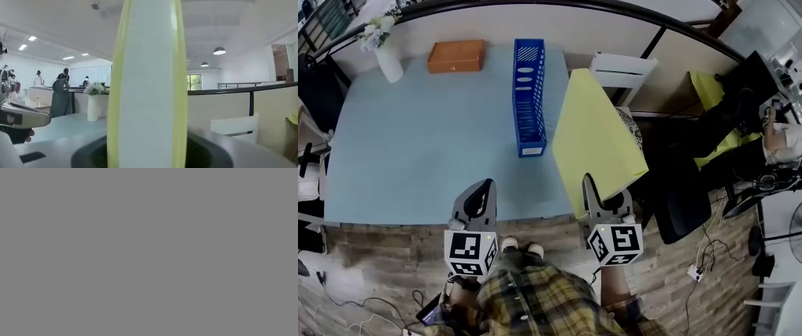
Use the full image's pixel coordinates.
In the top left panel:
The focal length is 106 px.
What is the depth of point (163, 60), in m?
0.063
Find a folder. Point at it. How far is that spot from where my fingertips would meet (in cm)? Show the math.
Where the fingertips would meet: at (147, 122), depth ≈ 10.7 cm
Folder: at (145, 71), depth ≈ 6.2 cm
Forward = object depth − fingertip depth = 6.2 − 10.7 = -4.5 cm
Right of the fingertips ≈ 0.2 cm
Down from the fingertips ≈ -5.4 cm
Distance = √(forward² + right² + down²) = √((-4.5)² + 0.2² + (-5.4)²) = 7.0 cm
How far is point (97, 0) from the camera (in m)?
2.482
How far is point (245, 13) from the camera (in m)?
2.849
